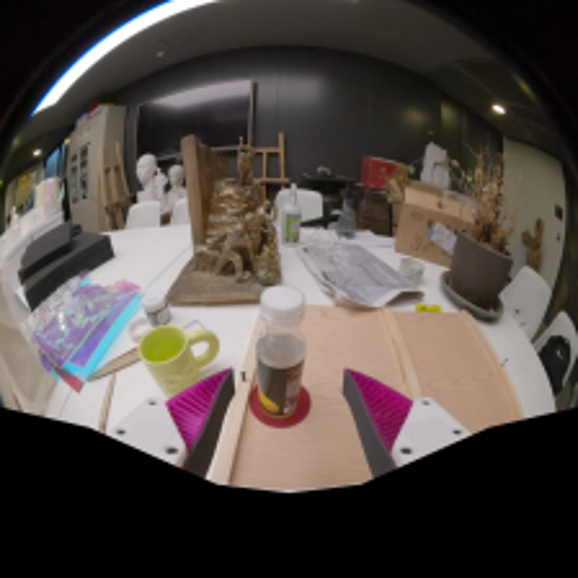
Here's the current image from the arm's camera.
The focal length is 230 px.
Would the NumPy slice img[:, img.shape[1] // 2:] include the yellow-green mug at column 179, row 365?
no
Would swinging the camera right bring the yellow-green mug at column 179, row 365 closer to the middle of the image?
no
